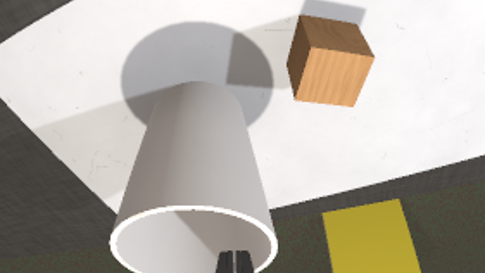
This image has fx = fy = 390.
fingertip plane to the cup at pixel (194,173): 4.8cm.
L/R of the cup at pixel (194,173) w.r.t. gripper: Left.
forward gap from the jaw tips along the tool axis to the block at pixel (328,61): 9.4cm.
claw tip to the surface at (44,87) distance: 17.4cm.
